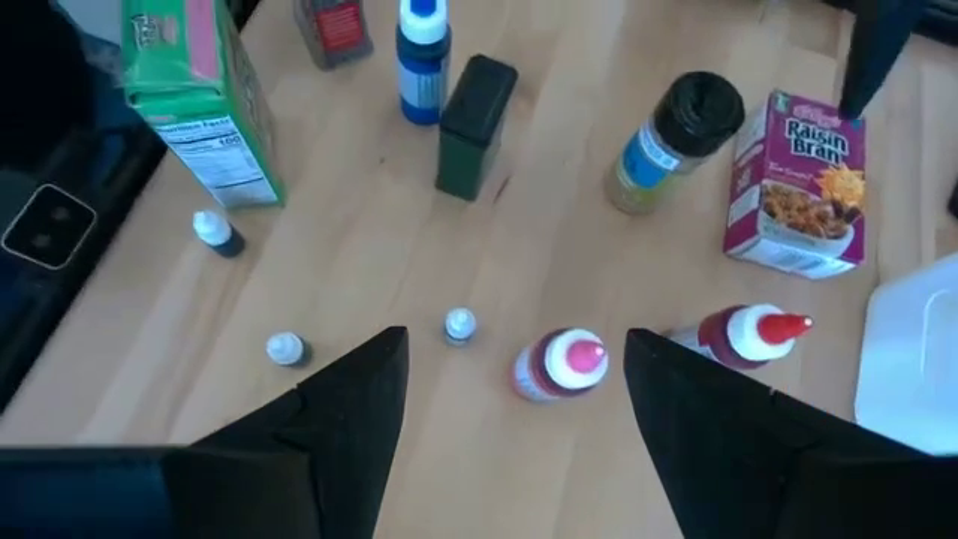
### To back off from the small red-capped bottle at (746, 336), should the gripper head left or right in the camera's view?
left

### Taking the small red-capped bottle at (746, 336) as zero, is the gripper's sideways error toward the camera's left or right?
left

